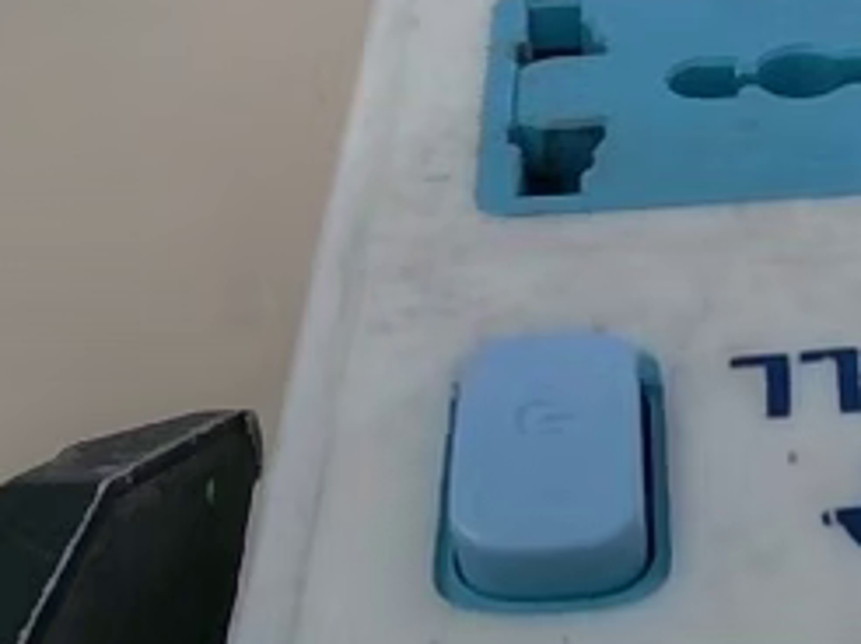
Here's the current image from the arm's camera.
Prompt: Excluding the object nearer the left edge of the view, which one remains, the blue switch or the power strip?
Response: The power strip

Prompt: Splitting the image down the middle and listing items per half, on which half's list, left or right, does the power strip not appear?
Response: Left

